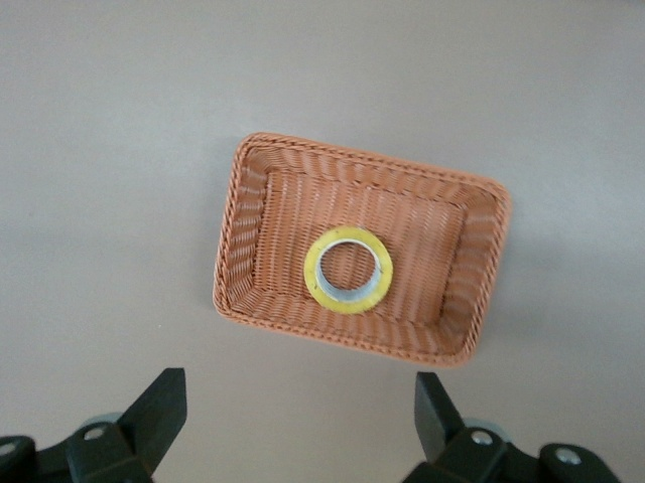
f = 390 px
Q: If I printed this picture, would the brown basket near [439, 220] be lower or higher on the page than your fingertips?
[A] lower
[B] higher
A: [B]
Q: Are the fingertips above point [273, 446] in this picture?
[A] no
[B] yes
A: [B]
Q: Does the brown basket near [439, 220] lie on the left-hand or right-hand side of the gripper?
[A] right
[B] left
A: [A]
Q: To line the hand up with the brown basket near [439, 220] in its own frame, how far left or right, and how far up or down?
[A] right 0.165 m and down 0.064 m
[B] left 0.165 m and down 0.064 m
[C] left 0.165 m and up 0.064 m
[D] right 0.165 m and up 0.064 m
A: [D]
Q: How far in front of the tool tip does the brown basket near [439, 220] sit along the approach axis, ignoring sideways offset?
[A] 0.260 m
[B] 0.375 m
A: [B]
